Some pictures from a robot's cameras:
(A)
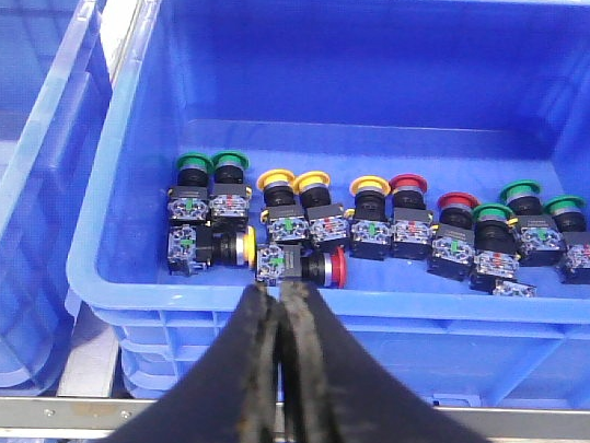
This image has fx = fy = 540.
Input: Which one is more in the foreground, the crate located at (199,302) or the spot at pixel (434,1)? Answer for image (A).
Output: the crate located at (199,302)
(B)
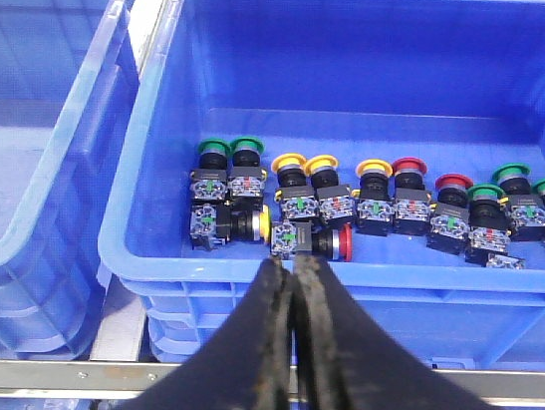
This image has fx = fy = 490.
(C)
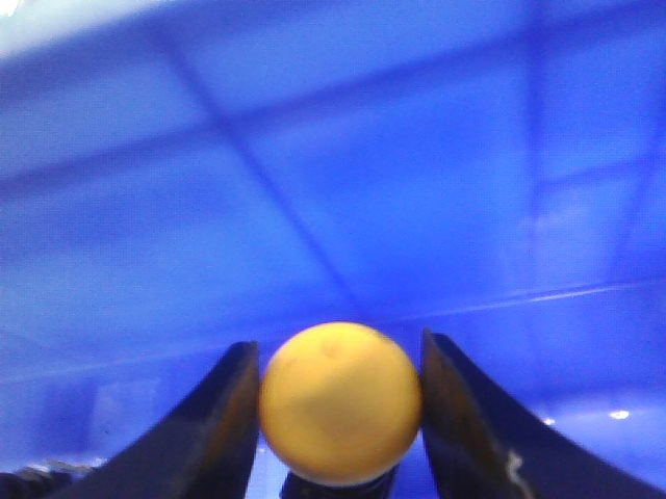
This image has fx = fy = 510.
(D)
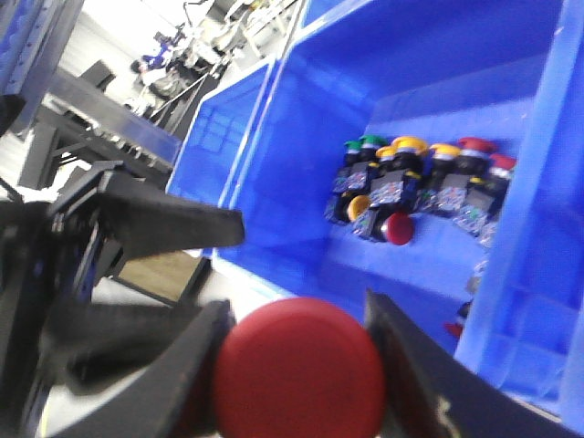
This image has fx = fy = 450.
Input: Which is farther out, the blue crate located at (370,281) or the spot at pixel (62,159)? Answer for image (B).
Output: the spot at pixel (62,159)
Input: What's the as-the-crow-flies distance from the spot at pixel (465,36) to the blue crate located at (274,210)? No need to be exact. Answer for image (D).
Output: about 317 millimeters
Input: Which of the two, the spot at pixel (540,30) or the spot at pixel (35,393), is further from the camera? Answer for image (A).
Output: the spot at pixel (540,30)
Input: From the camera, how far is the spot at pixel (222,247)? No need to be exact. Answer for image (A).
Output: about 457 millimeters
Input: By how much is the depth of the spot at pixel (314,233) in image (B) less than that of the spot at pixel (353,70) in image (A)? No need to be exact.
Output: 72 millimeters
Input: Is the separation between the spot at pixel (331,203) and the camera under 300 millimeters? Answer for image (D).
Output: no
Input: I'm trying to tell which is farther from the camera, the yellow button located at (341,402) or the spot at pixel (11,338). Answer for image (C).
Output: the spot at pixel (11,338)
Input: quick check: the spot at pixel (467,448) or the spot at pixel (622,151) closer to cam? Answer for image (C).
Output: the spot at pixel (467,448)
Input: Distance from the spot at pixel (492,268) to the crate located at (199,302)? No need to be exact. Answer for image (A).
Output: about 284 millimeters
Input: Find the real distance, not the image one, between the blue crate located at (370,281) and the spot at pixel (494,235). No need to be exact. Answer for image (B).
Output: about 230 millimeters
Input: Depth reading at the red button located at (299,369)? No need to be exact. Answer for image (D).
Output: about 101 millimeters
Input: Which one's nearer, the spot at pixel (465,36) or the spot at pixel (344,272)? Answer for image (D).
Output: the spot at pixel (465,36)
